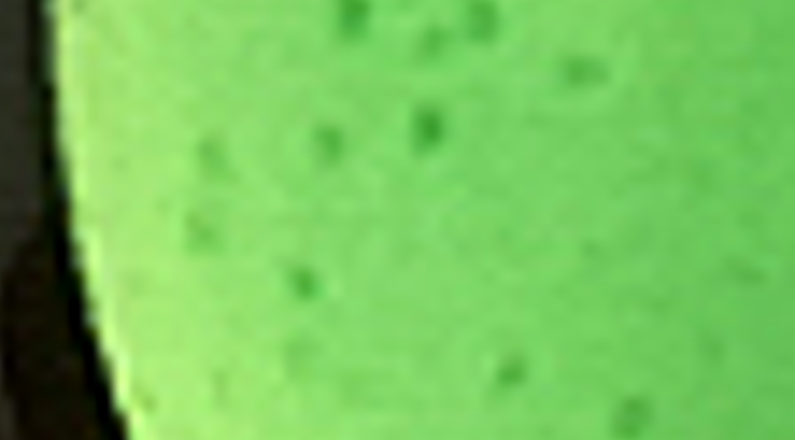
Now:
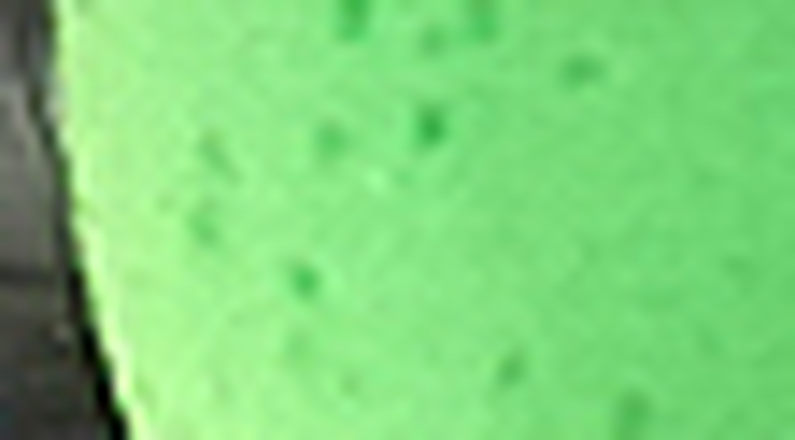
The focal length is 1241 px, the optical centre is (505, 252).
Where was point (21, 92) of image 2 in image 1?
out of view
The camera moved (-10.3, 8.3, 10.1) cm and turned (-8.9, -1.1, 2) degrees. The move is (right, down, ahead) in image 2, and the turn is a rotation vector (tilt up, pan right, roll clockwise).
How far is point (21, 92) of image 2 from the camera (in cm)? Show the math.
In image 1: out of view, so can't triangulate
Depth ≈ 15.7 cm
